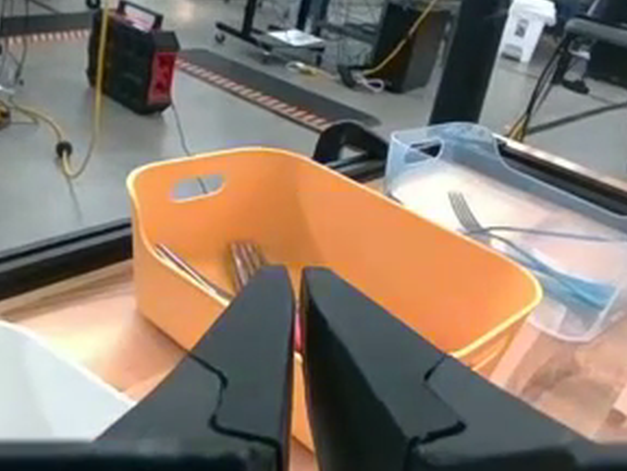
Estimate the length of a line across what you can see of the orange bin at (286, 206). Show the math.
Actual size ≈ 20.9 cm
Edges: (132, 240), (529, 275)
Apparent size = √((529 - 132)² + (275 - 240)²) = 399 px
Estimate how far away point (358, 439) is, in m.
0.074
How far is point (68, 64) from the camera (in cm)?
375.7
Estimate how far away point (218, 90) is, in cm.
386.8
